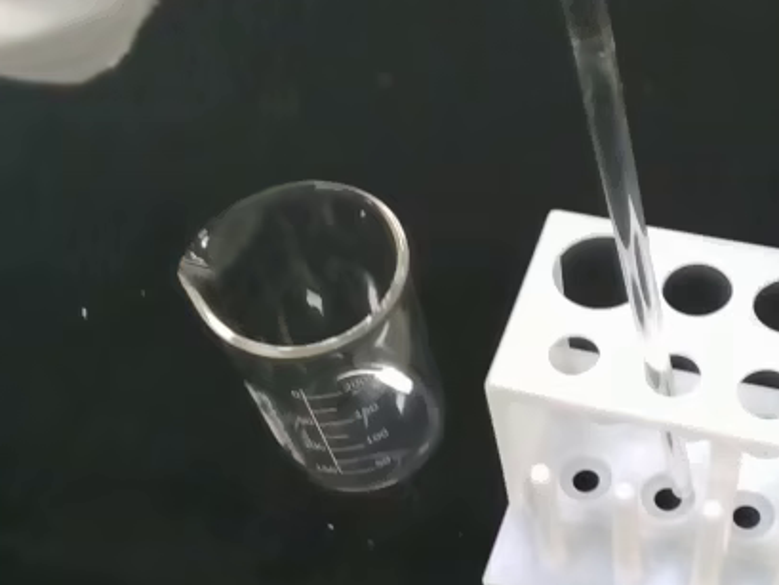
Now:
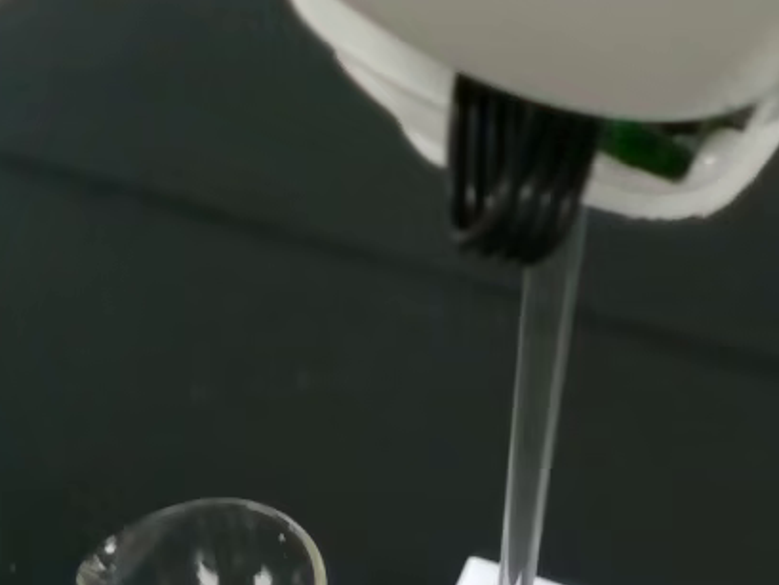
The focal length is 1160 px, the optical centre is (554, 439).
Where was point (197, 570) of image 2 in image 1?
[291, 257]
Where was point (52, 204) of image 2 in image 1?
out of view
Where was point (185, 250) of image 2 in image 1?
out of view
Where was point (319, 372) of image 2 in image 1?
[398, 64]
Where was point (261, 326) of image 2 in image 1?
[336, 26]
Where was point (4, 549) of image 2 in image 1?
[128, 273]
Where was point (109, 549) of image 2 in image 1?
[203, 243]
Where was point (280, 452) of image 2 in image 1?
[371, 150]
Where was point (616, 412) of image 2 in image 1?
[711, 60]
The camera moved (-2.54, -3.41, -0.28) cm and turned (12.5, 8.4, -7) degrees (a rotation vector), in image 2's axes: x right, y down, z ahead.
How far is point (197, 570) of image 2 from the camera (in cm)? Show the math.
In image 1: (291, 257)
Lens distortion: small
With the camera's turn undone = (291, 257) rotated by (-12.5, -8.4, 7) degrees = (119, 467)
Disparity in y = 467 - 570 = -103 px
Pixels from centre = 467 - 439 = 28 px
Depth = (focal length × move down - pixels from centre × move ahead) / disparity = (1160 × (-3.41) - 28 × (-0.28)) / (-103) = (-3955.6 - (-7.84)) / (-103) = -3947.76 / (-103) = 38.3 cm
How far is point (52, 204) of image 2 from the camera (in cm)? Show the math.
In image 1: out of view, so can't triangulate
Estimated depth ≈ 61.0 cm
